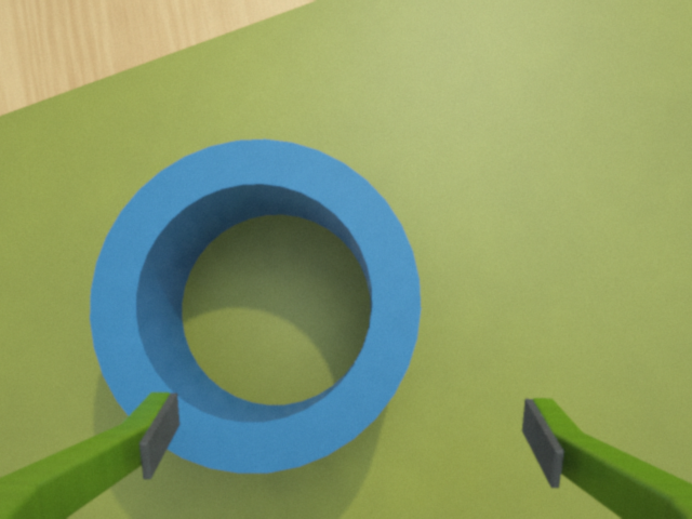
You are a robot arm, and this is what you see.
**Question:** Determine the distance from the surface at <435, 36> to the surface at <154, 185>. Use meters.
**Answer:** Best guess: 0.134 m.

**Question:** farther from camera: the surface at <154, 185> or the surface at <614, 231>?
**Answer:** The farther one is the surface at <614, 231>.

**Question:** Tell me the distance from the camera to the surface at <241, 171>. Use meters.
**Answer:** About 0.191 m from the camera.

